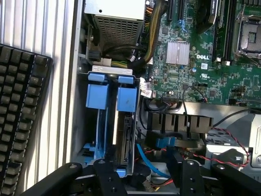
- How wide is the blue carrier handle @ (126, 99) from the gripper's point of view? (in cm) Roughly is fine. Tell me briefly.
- The blue carrier handle @ (126, 99) measures 2 centimetres across.
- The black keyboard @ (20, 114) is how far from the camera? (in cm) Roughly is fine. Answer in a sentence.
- Seen from the camera, the black keyboard @ (20, 114) lies at a depth of 30 centimetres.
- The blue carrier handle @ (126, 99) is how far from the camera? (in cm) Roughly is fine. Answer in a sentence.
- Looking through the camera, the blue carrier handle @ (126, 99) is about 18 centimetres away.
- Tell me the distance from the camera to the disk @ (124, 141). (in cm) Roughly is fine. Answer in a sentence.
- Relative to the camera, the disk @ (124, 141) sits at a depth of 19 centimetres.
